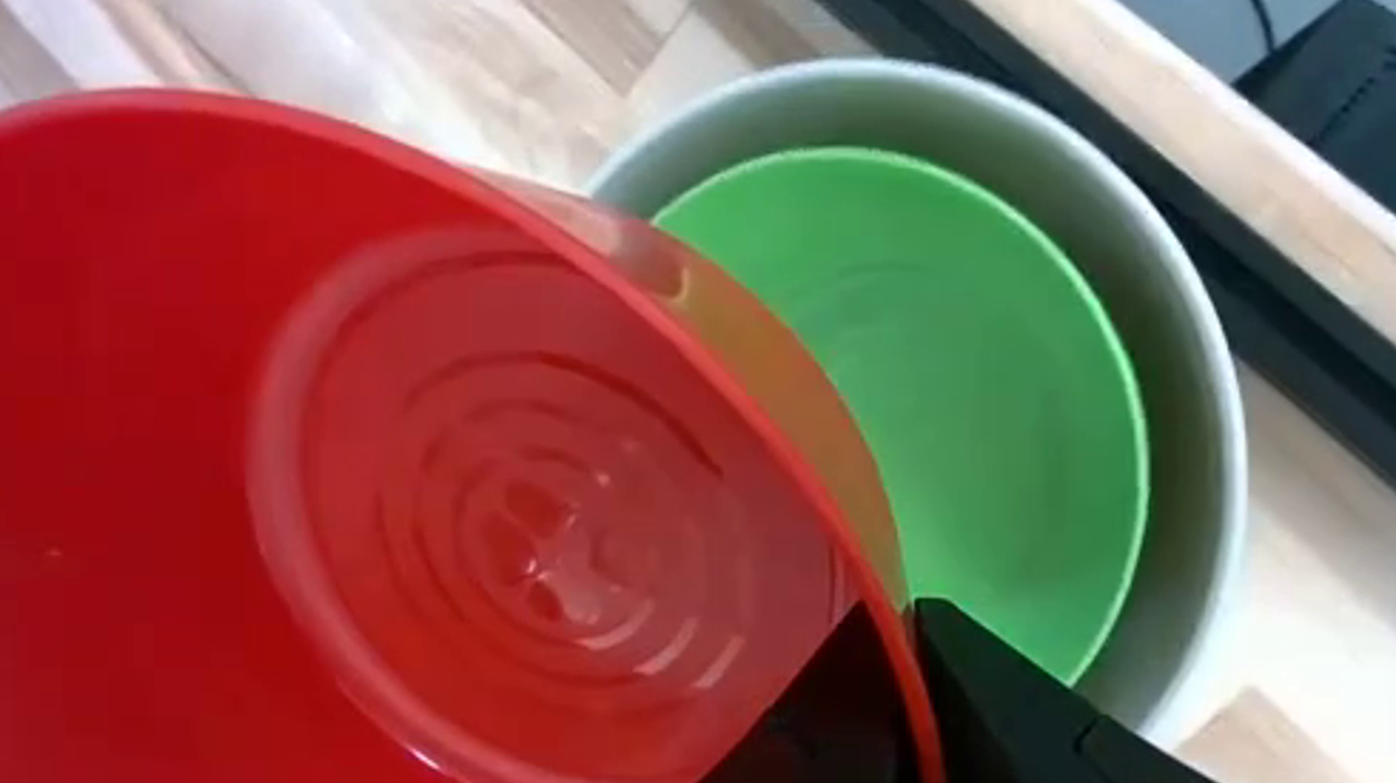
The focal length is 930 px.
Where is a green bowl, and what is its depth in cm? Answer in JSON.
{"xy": [935, 300], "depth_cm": 20.6}
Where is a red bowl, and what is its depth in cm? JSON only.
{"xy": [411, 508], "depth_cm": 13.2}
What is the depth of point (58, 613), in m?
0.118
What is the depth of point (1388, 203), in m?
0.498
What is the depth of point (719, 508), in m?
0.123
